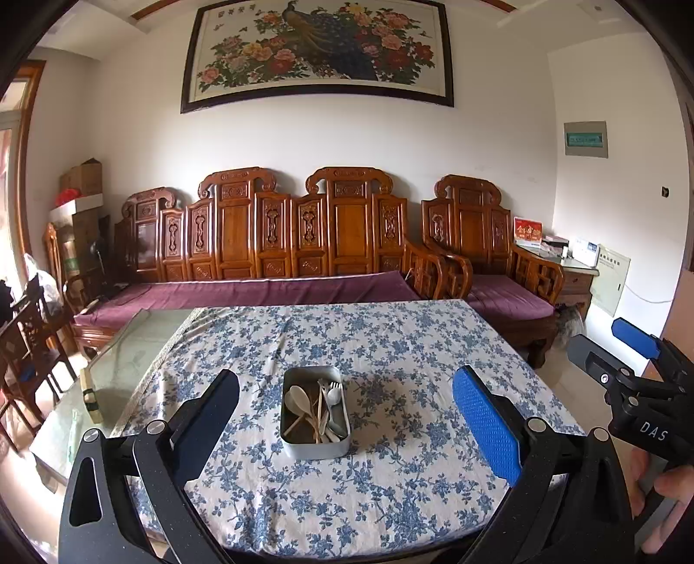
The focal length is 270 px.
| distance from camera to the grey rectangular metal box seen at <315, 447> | 0.388 m. |
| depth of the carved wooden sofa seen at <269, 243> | 1.525 m. |
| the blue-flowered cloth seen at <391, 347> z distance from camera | 0.730 m. |
